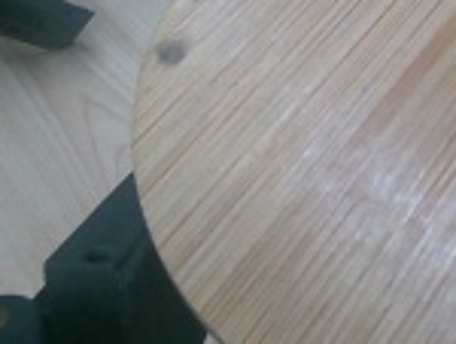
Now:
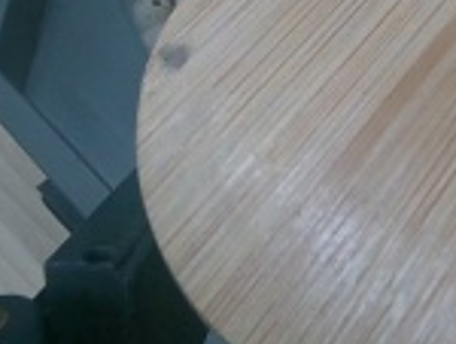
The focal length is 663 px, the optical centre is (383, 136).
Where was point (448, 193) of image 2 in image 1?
moved
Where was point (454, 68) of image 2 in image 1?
moved
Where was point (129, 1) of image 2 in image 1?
out of view
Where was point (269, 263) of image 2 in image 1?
moved
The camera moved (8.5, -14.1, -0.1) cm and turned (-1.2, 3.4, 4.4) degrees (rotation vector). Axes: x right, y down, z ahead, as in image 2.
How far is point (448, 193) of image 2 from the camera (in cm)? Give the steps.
Same point in image 1: it moved, so can't triangulate
Depth ≈ 5.0 cm
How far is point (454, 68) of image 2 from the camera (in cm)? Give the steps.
Same point in image 1: it moved, so can't triangulate
Depth ≈ 5.6 cm
